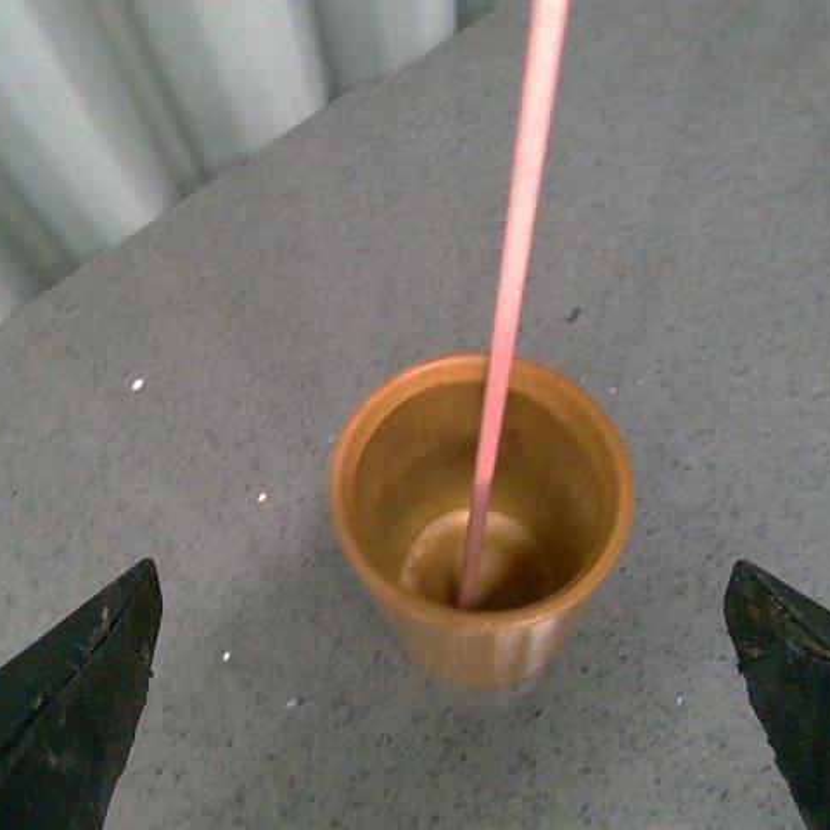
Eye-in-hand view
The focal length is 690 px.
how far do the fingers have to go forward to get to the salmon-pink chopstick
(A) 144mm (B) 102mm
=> B
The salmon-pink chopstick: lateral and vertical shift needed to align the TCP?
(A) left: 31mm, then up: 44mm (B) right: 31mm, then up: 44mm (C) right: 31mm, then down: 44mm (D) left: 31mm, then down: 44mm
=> B
